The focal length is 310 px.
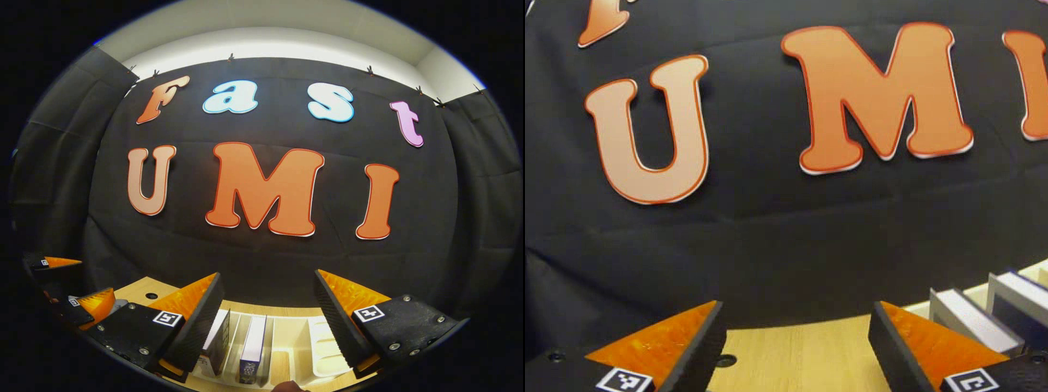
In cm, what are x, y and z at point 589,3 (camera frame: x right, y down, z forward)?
(-25.7, -27.3, 25.4)

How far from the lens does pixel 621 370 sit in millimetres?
72

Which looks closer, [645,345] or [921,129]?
[645,345]

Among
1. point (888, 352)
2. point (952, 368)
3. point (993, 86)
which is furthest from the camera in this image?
point (993, 86)

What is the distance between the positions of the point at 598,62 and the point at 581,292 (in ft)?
1.035

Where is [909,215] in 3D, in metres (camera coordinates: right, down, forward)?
(0.110, 0.021, 0.258)

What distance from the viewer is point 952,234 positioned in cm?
26.1

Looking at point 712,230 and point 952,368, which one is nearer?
point 952,368

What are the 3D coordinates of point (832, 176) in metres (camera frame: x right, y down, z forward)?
(0.038, -0.018, 0.254)

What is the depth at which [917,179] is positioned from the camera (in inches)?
9.87

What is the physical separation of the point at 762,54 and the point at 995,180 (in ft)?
0.844

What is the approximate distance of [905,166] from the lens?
249 mm

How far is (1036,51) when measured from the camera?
0.723ft

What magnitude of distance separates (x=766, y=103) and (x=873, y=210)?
0.457 ft

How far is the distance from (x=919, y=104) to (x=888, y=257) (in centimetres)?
15.8

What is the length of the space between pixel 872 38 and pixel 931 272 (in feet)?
0.845

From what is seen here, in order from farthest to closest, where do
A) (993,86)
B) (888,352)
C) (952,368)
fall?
(993,86) > (888,352) > (952,368)

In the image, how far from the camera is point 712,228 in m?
0.274

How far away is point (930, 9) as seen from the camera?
0.221 meters

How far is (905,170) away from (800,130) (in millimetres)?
99

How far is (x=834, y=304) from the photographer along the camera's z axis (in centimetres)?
28.5

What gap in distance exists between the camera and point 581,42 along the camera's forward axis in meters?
0.261

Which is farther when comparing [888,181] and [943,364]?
[888,181]
